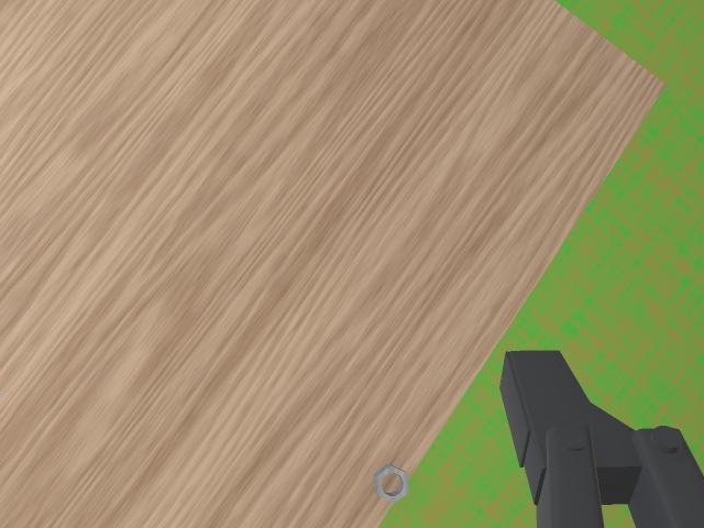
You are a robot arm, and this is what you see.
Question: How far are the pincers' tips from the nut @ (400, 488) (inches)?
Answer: 4.1 inches in a straight line.

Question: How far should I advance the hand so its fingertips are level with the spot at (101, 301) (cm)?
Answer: I'd say 7.2 centimetres.

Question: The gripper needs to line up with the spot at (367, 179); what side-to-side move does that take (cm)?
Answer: For the spot at (367, 179): 2.8 centimetres right.

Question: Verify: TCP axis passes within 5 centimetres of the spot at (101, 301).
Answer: No

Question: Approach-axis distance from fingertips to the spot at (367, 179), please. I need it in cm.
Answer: 10.6 centimetres.

